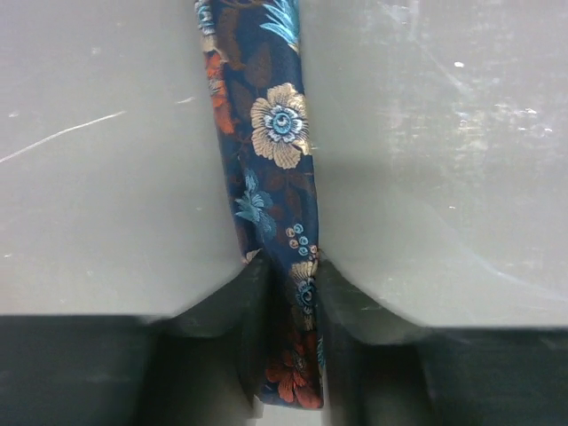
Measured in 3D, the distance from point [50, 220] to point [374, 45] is 0.17 m.
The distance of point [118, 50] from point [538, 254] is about 0.18 m.
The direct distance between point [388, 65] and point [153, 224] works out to 0.12 m.
